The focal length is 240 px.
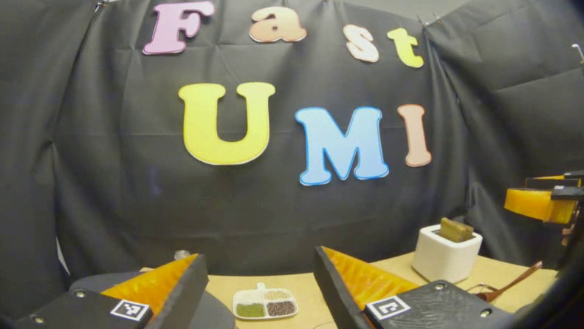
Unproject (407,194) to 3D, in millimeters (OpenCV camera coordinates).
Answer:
(548, 169, 1012)

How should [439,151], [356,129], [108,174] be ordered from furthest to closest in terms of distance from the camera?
[439,151], [356,129], [108,174]

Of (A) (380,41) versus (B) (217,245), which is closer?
(B) (217,245)

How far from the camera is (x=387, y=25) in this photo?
1.084m

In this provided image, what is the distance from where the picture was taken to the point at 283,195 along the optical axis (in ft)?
2.822

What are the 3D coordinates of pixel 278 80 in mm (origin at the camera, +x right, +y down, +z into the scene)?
(-48, -382, 898)

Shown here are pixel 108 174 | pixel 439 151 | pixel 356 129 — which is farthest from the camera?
pixel 439 151

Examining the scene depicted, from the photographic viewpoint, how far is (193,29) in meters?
0.827

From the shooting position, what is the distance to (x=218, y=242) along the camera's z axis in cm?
77.7

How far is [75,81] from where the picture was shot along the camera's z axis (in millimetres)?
615

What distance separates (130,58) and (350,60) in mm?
1000

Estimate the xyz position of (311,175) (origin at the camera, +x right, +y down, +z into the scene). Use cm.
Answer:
(7.3, 4.8, 89.2)

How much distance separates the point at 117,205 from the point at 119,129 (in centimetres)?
32.4

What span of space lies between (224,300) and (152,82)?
3.041 feet

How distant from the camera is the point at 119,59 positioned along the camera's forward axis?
2.344ft

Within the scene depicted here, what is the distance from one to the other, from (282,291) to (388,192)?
25.08 inches

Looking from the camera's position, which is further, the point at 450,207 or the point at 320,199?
the point at 450,207

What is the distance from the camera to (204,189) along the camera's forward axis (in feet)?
2.555

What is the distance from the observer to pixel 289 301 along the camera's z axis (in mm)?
578

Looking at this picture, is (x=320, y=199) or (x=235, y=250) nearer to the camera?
(x=235, y=250)

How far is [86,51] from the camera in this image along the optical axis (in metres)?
0.640

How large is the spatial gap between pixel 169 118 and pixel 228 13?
0.667 m

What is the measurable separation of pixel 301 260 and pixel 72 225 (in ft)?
2.962
